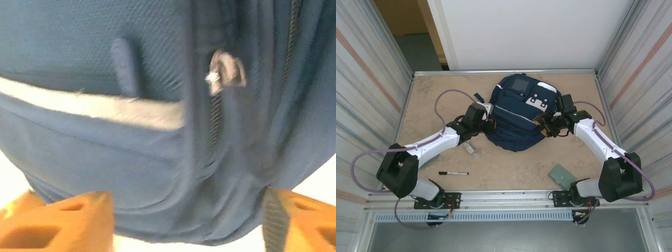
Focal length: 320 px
(1) how far up or down should you move the gripper, in its own frame, to line up on the bag at (173, 58)?
Solution: 3.8 centimetres up
(2) Measured only along the gripper's pointing direction, how far away from the fingertips is the bag at (173, 58)?
Solution: Approx. 1.9 centimetres
(3) Left/right offset of the bag at (173, 58) with respect to the end effector?
Solution: 0.5 centimetres to the left
